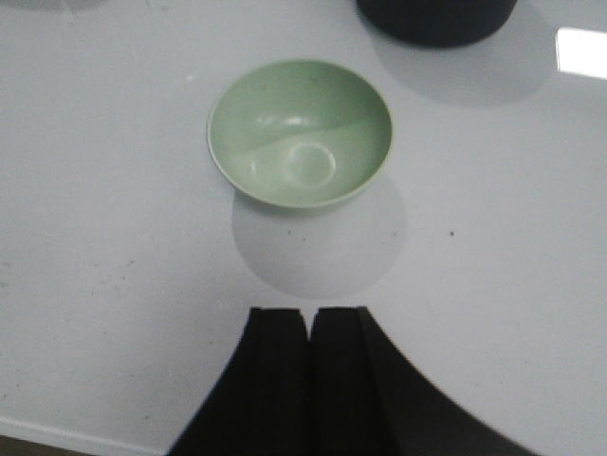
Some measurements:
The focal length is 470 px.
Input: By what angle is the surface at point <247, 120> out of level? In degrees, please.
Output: 72
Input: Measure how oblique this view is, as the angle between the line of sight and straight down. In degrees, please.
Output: 26
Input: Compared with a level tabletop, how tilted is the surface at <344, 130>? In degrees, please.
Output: 61
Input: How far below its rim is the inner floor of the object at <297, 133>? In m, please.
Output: 0.048
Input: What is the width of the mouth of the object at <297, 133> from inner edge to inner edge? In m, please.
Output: 0.129
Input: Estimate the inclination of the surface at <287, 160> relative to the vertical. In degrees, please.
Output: 88
